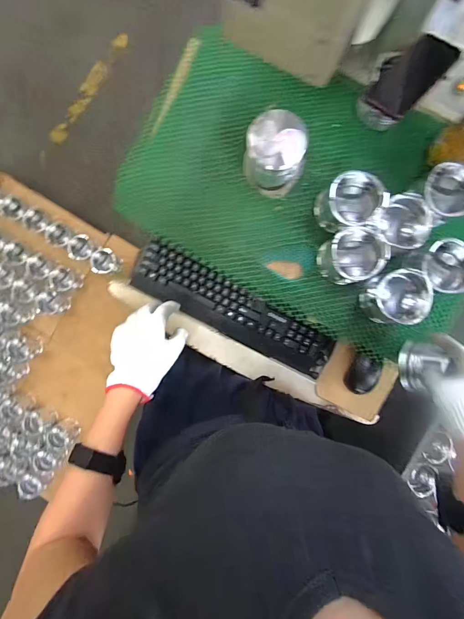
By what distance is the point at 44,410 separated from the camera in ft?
4.187

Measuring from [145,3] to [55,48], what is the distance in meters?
0.497

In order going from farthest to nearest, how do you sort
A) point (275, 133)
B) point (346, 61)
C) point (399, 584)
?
point (346, 61)
point (275, 133)
point (399, 584)

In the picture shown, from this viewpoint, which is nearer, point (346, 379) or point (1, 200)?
point (346, 379)

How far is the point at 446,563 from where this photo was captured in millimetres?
224

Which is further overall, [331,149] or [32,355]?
[32,355]

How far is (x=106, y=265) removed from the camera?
1240mm

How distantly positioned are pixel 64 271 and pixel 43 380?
447 mm

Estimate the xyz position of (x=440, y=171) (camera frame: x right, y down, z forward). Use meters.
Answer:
(0.356, -0.235, 0.550)

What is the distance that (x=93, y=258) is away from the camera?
1.230 m

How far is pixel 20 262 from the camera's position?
1.246 m

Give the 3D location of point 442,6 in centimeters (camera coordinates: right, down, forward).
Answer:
(41.5, -59.8, 63.6)

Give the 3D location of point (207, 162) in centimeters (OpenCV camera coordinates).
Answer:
(-4.8, -28.6, 62.7)

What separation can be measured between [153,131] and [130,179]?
102mm

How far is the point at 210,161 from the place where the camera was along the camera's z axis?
2.050 ft

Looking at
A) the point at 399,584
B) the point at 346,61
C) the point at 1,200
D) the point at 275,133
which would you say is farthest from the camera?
the point at 1,200

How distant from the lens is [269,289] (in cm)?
63.0

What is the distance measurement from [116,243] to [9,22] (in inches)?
47.21

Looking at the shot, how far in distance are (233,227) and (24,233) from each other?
1.004m

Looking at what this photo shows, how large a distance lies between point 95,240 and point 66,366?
523mm

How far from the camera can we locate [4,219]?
1226mm

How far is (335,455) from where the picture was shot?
27.3 centimetres

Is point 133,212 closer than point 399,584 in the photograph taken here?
No
